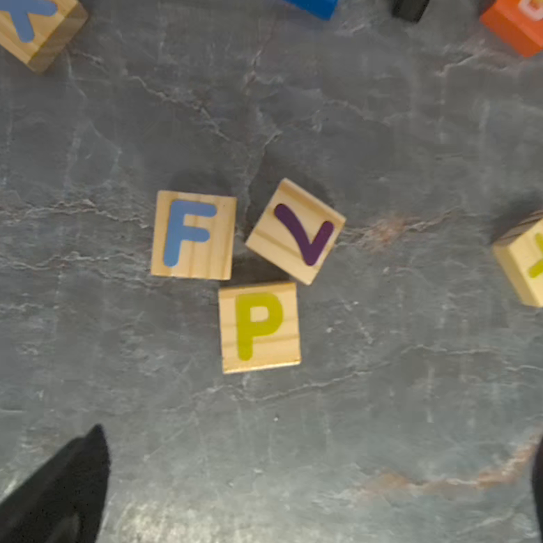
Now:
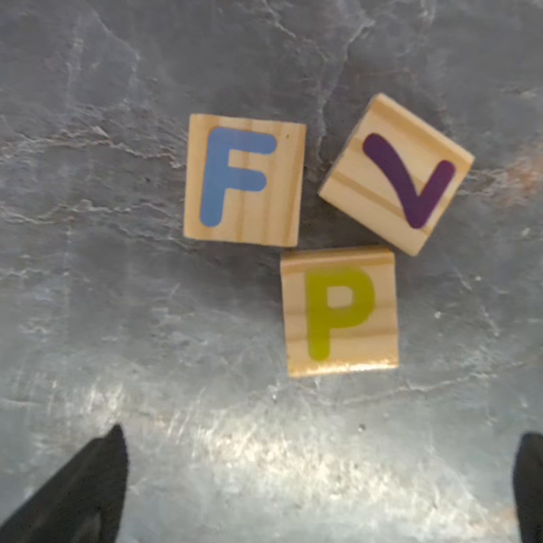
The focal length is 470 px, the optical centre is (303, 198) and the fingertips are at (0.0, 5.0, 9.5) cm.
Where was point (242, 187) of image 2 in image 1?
[193, 239]
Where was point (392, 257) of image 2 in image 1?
[294, 286]
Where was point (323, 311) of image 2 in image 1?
[247, 324]
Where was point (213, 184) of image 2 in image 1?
[173, 237]
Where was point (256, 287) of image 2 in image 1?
[199, 313]
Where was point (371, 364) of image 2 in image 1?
[282, 362]
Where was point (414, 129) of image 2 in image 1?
[307, 201]
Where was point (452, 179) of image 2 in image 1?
[332, 233]
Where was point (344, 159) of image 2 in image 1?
[262, 221]
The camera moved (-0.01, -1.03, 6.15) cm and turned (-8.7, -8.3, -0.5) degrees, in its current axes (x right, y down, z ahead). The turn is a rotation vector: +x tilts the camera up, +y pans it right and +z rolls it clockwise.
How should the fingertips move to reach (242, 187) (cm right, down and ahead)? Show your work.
Same point in image 1: (193, 239)
Lens distortion: small
Corrected for the turn = (193, 239) rotated by (8.7, 8.3, 0.5) degrees = (263, 167)
Parallax in x = 263 - 242 = 21 px
Pixels from centre = 263 - 303 = -40 px
Depth = (focal length · move right - pixels from centre · move ahead) / parallax = (470 · (-0.01) - (-40) · 6.15) / 21 = (-4.7 - (-246)) / 21 = 241.3 / 21 = 11.5 cm
Right of the camera = (x - centre x) · depth / focal length = (242 - 303) · 11.5 / 470 = -1.5 cm
Down from the camera = (y - centre y) · depth / focal length = (187 - 198) · 11.5 / 470 = -0.3 cm
From the fingertips = (right, down, depth) - fingertips = (-1.5, -0.3, 11.5) - (0.0, 5.0, 9.5) = (-1.5, -5.3, 2.0) cm
Would the fingertips close on that exact spot? no
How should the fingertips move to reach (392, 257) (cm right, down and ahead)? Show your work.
Same point in image 1: (294, 286)
Lens distortion: small, but non-square pixels can throw off triangulation
Depth by eye ≈ 12.3 cm
Right of the camera = (x - centre x) · depth / focal length = (392 - 303) · 12.3 / 470 = 2.3 cm
Down from the camera = (y - centre y) · depth / focal length = (257 - 198) · 12.3 / 470 = 1.5 cm
From the fingertips = (right, down, depth) - fingertips = (2.3, 1.5, 12.3) - (0.0, 5.0, 9.5) = (2.3, -3.5, 2.8) cm
Would the fingertips close on that exact spot? no
